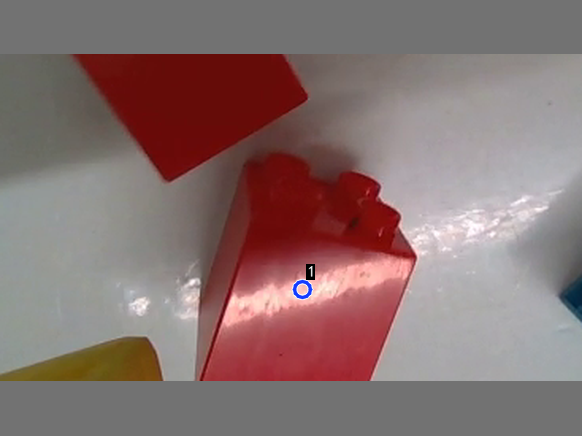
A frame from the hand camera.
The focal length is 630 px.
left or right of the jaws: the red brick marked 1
Left
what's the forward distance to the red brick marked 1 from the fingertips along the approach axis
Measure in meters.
0.020 meters
